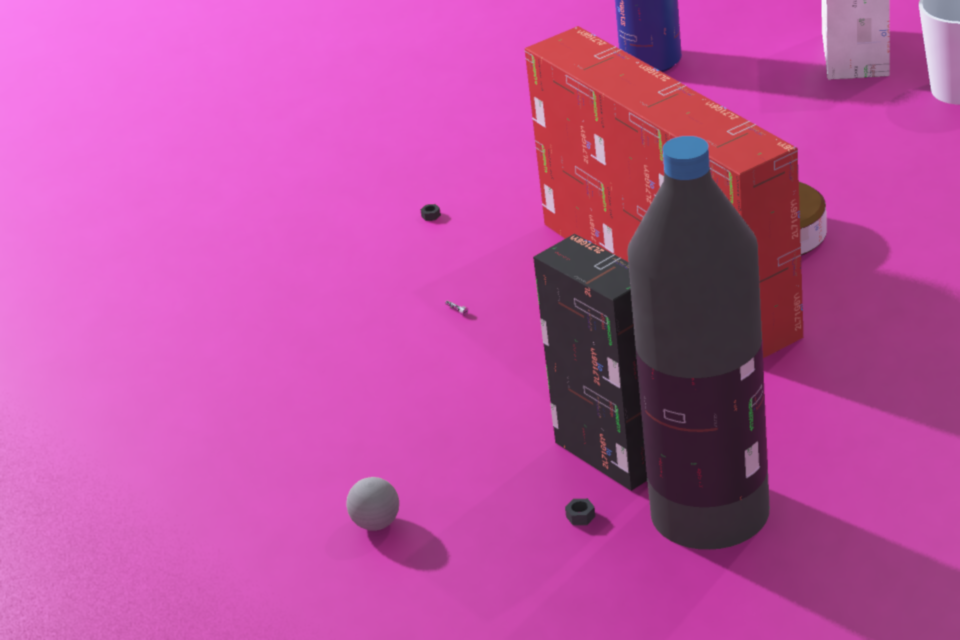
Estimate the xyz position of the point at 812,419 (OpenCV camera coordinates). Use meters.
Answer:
(0.258, 0.077, 1.619)

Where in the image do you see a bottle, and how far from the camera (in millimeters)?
(699, 357), 1411 millimeters

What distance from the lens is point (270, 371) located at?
175.5 centimetres

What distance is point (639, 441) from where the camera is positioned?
1.555 metres

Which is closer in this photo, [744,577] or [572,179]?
[744,577]

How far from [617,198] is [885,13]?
41.7 cm

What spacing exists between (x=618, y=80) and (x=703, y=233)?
0.379m

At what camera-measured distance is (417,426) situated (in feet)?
5.476

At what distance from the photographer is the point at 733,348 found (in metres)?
1.414

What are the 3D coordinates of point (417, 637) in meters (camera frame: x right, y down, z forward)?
(-0.044, 0.223, 1.469)

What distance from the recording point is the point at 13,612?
1.540m

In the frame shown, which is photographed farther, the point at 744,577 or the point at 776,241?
the point at 776,241

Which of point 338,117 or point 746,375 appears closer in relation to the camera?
point 746,375

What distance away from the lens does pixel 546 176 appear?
1.852 metres

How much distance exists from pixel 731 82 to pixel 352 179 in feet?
1.285

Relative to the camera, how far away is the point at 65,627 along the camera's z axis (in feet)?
4.986

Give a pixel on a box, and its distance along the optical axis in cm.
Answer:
[592, 357], 152.9 cm

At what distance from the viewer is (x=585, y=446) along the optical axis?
1.595 m

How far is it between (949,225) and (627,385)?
444 millimetres
